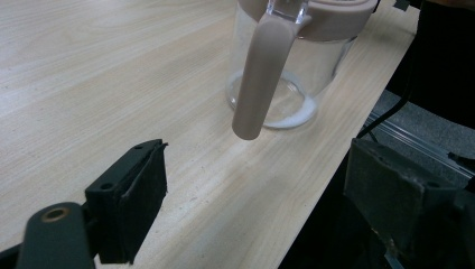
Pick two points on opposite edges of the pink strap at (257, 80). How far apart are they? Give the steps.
Physical size: about 6.5 cm
Endpoints: (235, 131), (284, 20)
Size in pixels = sqrt((284 - 235)^2 + (131 - 20)^2) = 121 px
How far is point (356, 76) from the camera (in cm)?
25.3
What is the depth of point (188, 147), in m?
0.165
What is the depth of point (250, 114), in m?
0.132
